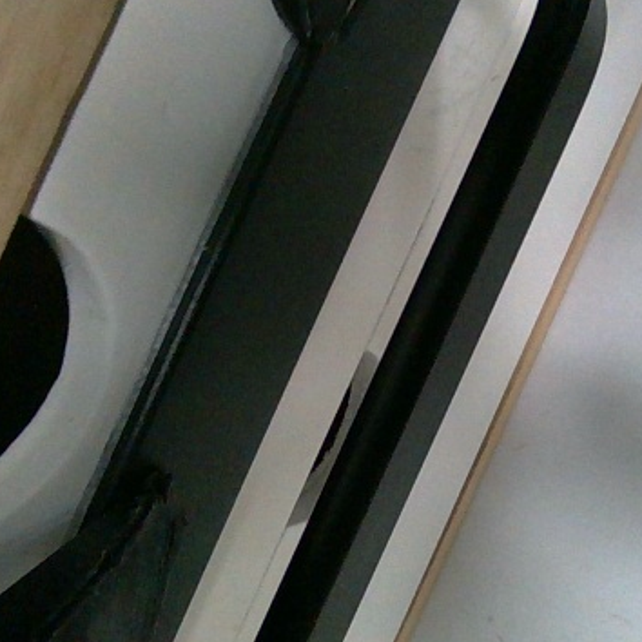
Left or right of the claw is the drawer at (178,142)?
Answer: I'm going with left.
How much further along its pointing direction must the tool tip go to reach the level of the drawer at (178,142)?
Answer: Around 0.3 in to go.
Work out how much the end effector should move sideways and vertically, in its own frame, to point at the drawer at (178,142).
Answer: Move the gripper 1.3 in left and 1.8 in up.
